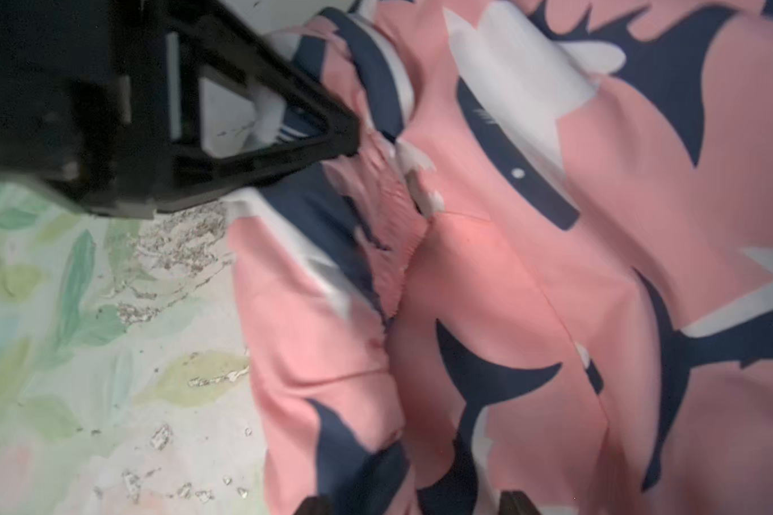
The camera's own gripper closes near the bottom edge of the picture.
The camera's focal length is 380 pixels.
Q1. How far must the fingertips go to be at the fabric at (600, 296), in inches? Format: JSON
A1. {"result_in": 3.3}

